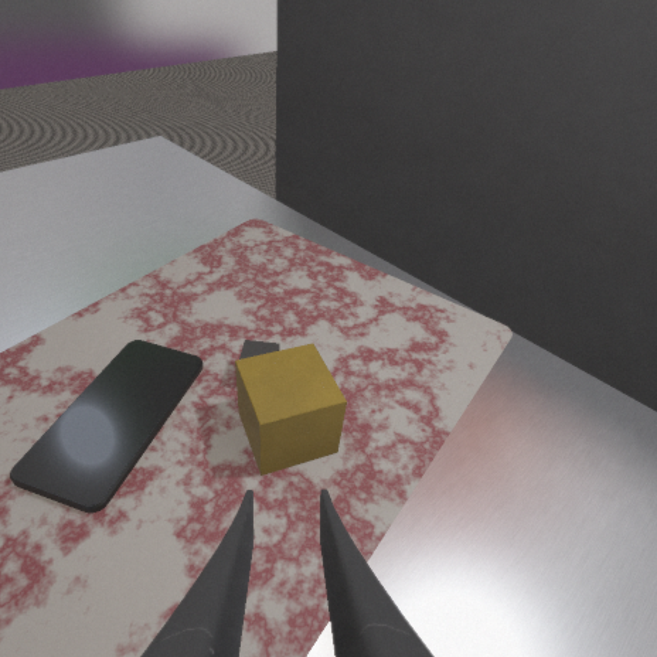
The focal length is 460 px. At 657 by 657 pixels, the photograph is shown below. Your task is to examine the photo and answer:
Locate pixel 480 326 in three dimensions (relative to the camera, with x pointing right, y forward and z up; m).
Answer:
(0.155, 0.481, 0.002)

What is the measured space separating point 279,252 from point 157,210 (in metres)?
0.187

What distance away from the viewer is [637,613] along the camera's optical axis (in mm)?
282

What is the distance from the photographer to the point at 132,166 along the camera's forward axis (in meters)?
0.705

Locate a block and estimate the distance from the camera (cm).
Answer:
(289, 407), 30.0 cm

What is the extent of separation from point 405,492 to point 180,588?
0.530 feet

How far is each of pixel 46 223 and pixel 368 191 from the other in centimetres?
55.4

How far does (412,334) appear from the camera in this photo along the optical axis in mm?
461

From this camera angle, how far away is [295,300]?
1.596ft

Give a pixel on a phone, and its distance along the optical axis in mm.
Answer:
(108,426), 336 mm

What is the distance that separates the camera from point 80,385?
1.226 feet

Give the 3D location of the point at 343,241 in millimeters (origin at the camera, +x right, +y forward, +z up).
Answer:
(18, 587, 108)

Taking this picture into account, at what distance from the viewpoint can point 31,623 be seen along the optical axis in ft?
0.796

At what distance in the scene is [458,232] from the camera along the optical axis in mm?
797

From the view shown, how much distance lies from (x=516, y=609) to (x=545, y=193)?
0.567 meters

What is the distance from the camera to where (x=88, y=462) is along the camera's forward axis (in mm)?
312
